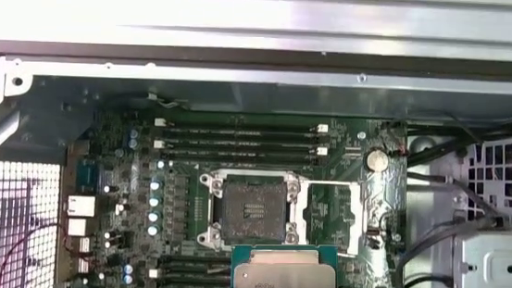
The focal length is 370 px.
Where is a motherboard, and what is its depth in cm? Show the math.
Pixel: (188, 185)
Edges: (96, 221), (405, 214)
Size in the image = √((405 - 96)² + (221 - 214)²) = 309 px
Physical size ≈ 28.6 cm
Distance = focal length · physical size / size in the image = 370 · 28.6 / 309 = 34.2 cm
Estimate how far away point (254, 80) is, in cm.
19.8
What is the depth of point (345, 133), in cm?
34.7
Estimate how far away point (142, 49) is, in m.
0.197
